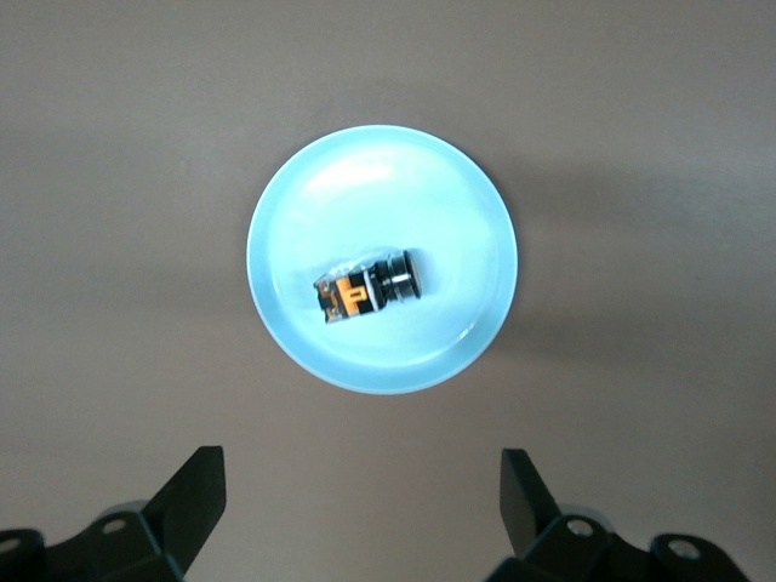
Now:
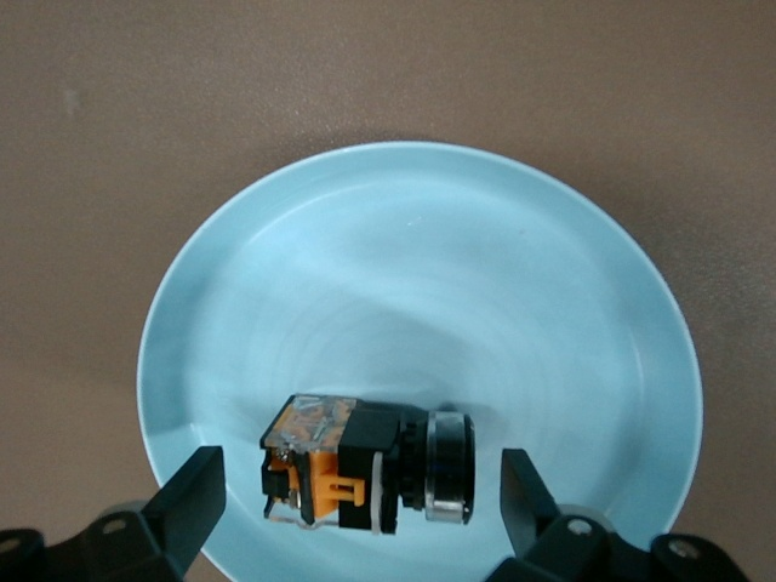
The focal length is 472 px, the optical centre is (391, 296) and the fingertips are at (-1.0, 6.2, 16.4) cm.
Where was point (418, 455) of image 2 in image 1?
[385, 269]
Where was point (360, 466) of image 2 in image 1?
[359, 280]
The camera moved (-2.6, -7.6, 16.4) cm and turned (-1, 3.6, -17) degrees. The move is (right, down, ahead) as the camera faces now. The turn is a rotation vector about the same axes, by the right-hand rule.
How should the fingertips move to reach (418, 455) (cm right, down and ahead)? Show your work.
Match in image 1: (385, 269)
Lens distortion: small
Without the rotation = (385, 269) rotated by (1, -3.6, 17) degrees = (365, 256)
Disparity in y = 256 - 455 = -199 px
Pixels from centre = 256 - 296 = -40 px
Depth = (focal length * move down - pixels from centre * move ahead) / disparity = (472 * (-7.6) - (-40) * 16.4) / (-199) = (-3587.2 - (-656)) / (-199) = -2931.2 / (-199) = 14.7 cm
Right of the camera = (x - centre x) * depth / focal length = (418 - 391) * 14.7 / 472 = 0.8 cm
Down from the camera = (y - centre y) * depth / focal length = (455 - 296) * 14.7 / 472 = 5.0 cm
From the fingertips = (right, down, depth) - fingertips = (0.8, 5.0, 14.7) - (-1.0, 6.2, 16.4) = (1.8, -1.2, -1.7) cm
Is that point where the fingertips would close? maybe
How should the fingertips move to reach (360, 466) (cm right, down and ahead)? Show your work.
Match in image 1: (359, 280)
Lens distortion: small
Without the rotation = (359, 280) rotated by (1, -3.6, 17) degrees = (337, 259)
Disparity in y = 259 - 466 = -207 px
Pixels from centre = 259 - 296 = -37 px
Depth = (focal length * move down - pixels from centre * move ahead) / disparity = (472 * (-7.6) - (-37) * 16.4) / (-207) = (-3587.2 - (-606.8)) / (-207) = -2980.4 / (-207) = 14.4 cm
Right of the camera = (x - centre x) * depth / focal length = (360 - 391) * 14.4 / 472 = -0.9 cm
Down from the camera = (y - centre y) * depth / focal length = (466 - 296) * 14.4 / 472 = 5.2 cm
From the fingertips = (right, down, depth) - fingertips = (-0.9, 5.2, 14.4) - (-1.0, 6.2, 16.4) = (0.1, -1.0, -2.0) cm
Is that point where the fingertips would close? maybe
